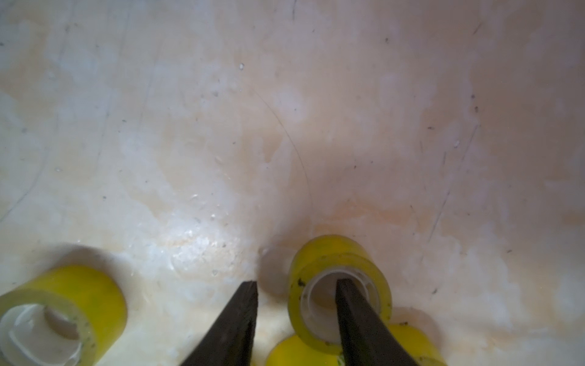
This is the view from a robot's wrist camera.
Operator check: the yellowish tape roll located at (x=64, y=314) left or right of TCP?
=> Left
